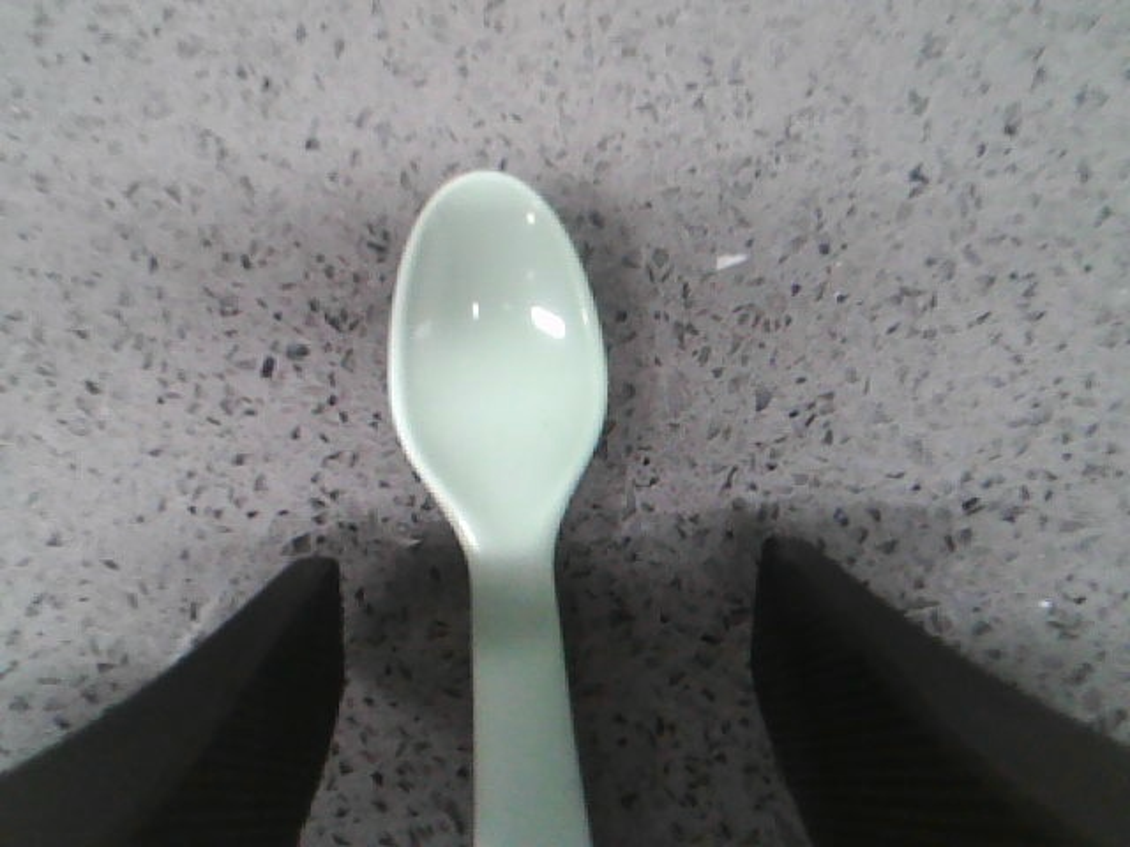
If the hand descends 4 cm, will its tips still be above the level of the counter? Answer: Nope
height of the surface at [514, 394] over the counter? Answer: 1.6 cm
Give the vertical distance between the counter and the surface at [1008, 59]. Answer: 0.0 cm
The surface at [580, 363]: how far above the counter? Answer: 1.6 cm
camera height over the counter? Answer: 14.6 cm
